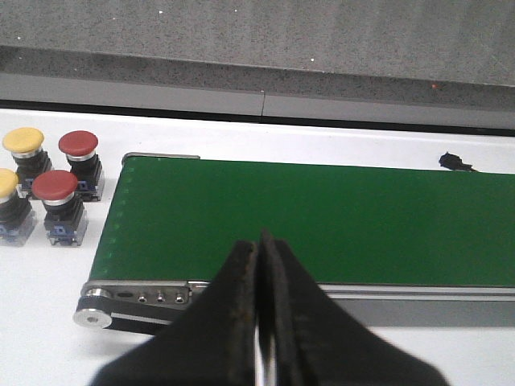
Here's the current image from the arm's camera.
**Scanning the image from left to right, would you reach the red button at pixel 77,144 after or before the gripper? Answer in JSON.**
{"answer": "before"}

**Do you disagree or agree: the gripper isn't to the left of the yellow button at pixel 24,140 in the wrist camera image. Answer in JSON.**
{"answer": "agree"}

